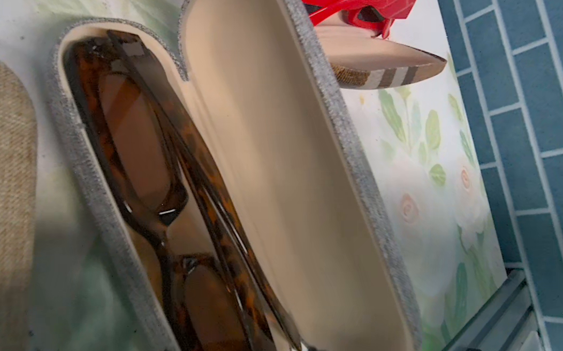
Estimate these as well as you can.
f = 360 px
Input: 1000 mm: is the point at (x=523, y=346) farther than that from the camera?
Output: No
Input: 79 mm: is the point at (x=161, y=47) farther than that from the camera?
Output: Yes
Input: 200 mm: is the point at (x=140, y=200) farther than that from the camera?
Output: No
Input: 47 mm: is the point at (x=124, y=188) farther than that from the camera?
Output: Yes
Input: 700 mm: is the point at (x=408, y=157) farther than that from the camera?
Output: No
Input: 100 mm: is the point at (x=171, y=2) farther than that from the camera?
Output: Yes
